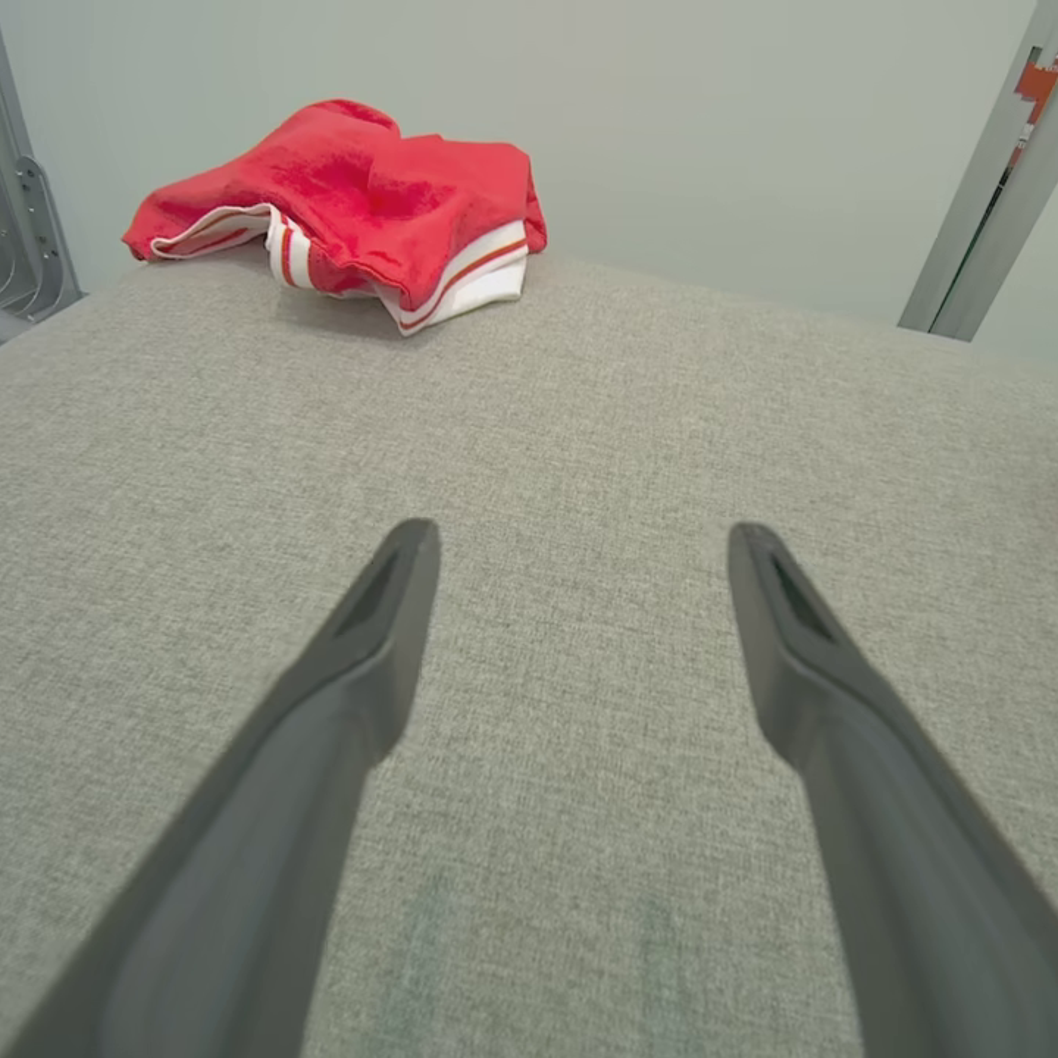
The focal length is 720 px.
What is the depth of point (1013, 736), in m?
0.19
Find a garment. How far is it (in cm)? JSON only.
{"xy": [316, 188], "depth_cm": 36.5}
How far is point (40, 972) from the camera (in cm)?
13.7
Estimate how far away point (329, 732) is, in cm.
7.2
